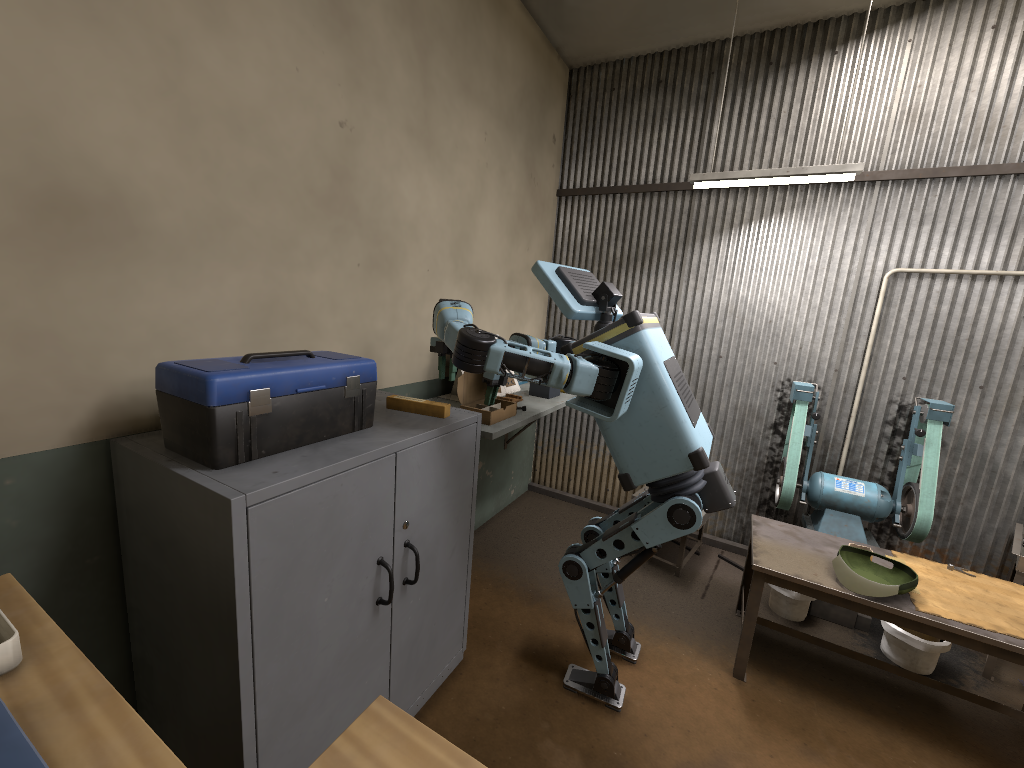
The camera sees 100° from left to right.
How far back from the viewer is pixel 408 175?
4.978 ft

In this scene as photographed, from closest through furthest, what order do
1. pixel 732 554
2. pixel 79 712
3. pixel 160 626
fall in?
pixel 79 712
pixel 160 626
pixel 732 554

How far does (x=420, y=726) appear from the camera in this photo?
0.45 m

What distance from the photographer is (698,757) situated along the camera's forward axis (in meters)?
1.23

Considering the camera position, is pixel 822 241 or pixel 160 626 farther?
pixel 822 241

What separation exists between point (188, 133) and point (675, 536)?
5.076 ft

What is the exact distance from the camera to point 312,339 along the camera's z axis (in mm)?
1285

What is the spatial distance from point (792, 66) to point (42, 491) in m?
3.01

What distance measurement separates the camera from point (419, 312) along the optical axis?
1681mm

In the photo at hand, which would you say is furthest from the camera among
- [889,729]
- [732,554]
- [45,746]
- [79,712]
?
[732,554]

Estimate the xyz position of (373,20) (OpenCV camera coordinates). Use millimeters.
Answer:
(-421, -1105, 1295)

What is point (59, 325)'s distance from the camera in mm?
808

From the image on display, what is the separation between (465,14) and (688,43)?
48.19 inches

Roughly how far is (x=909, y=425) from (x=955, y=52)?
155.2cm

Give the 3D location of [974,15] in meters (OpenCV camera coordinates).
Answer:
(1.842, -1.468, 1.697)

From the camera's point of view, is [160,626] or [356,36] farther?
[356,36]

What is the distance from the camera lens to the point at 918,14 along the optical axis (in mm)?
1766

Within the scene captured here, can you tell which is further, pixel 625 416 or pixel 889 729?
pixel 889 729

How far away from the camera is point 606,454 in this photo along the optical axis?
8.713 feet

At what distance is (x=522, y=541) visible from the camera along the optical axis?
7.480 ft

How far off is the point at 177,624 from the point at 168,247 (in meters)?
0.79

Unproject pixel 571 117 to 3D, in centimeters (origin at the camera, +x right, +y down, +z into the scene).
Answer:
(35.0, -156.6, 250.3)

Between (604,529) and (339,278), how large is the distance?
1.24m
